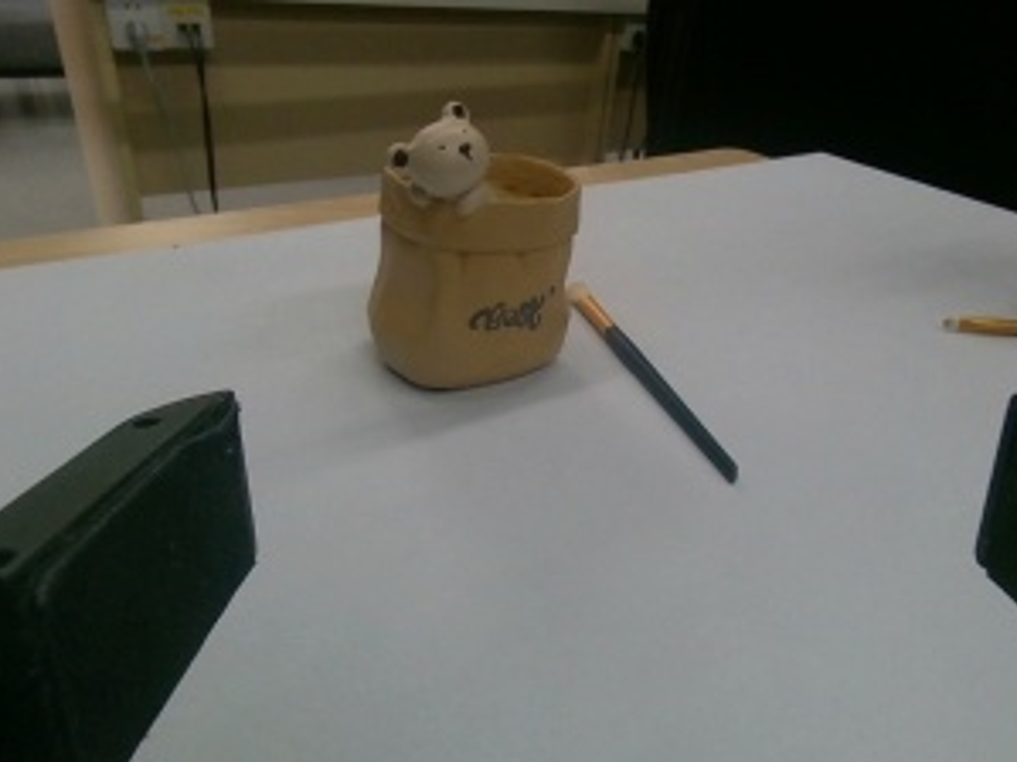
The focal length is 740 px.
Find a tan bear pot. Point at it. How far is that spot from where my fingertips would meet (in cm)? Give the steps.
Where the fingertips would meet: at (604, 449), depth ≈ 11.2 cm
Tan bear pot: at (474, 270), depth ≈ 26.8 cm
Ahead = object depth - fingertip depth = 26.8 - 11.2 = 15.6 cm
Right of the fingertips ≈ -3.2 cm
Down from the fingertips ≈ -5.6 cm
Straight-line distance = sqrt(ahead^2 + right^2 + down^2) = sqrt(15.6^2 + (-3.2)^2 + (-5.6)^2) = 16.9 cm
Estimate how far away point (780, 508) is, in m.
0.251
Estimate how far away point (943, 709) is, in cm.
18.9
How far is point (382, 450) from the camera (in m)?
0.258
